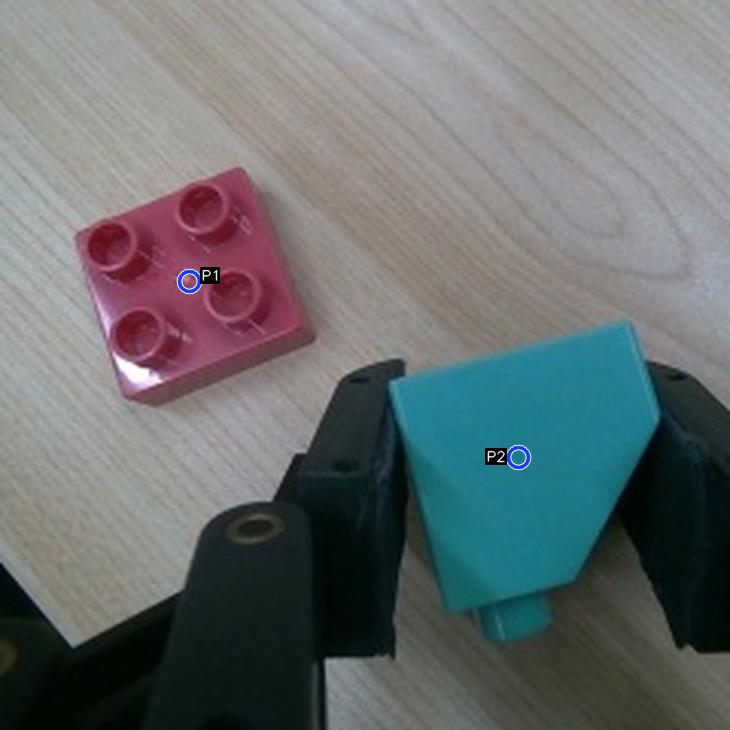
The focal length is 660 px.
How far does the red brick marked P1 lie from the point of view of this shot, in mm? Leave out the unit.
109

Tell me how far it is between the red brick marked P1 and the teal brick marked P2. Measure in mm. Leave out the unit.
65

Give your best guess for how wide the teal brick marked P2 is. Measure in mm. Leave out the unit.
26

